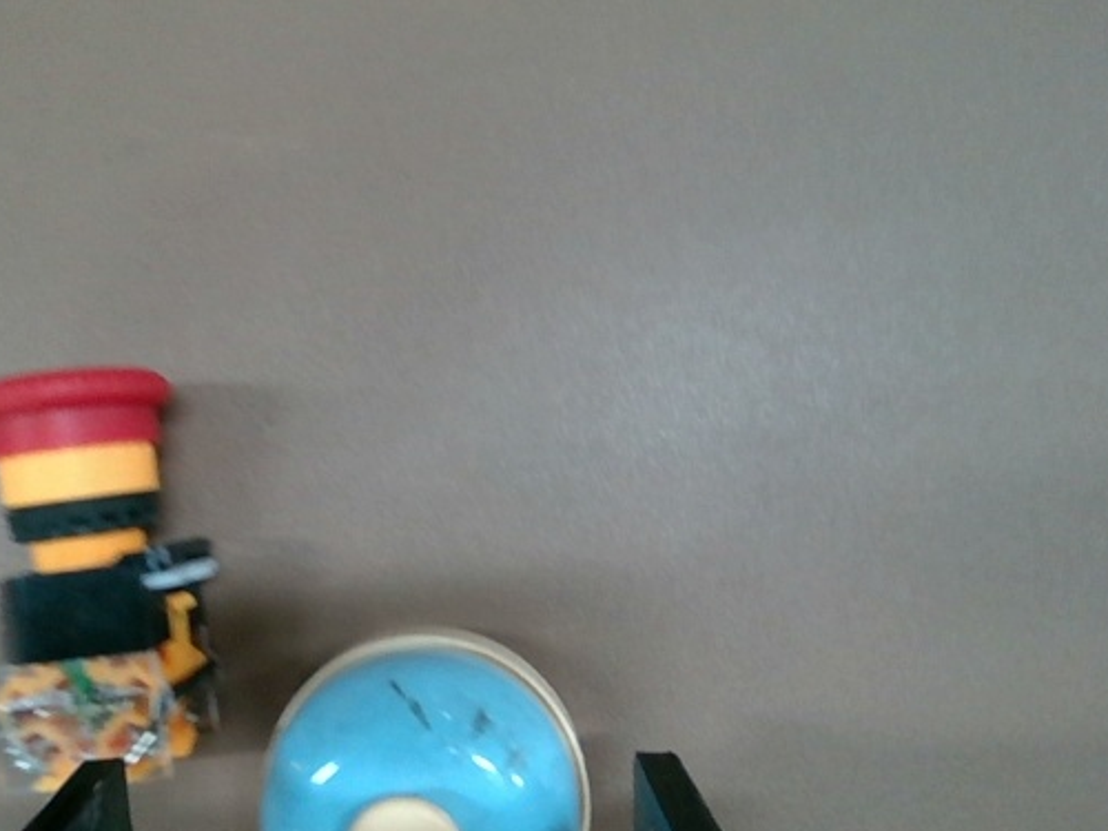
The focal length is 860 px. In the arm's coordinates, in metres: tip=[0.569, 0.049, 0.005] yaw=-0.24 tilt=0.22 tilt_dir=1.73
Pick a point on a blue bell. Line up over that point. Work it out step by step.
Blue bell: at (424, 818)
Spot straight below the gripper: (380, 772)
Offset right in the picture ≈ 0.010 m
Offset up in the picture ≈ -0.003 m
Picture right, in the arm's axes = (cos(yaw), sin(yaw)) = (cos(-0.24), sin(-0.24)) = (0.971, -0.238)
Picture up, in the arm's axes = (-sin(yaw), cos(yaw)) = (0.238, 0.971)
Move = offset right × picture right + offset up × picture up = 0.010 × (0.971, -0.238) + (-0.003) × (0.238, 0.971) = (0.009, -0.005) m
Target = tip + move = (0.569, 0.049) + (0.009, -0.005) = (0.578, 0.044) m
Length of the move = √(0.009² + (-0.005)²) = 0.010 m
Already lined up (within 0.02 m)? 0.010 < 0.02, so yes
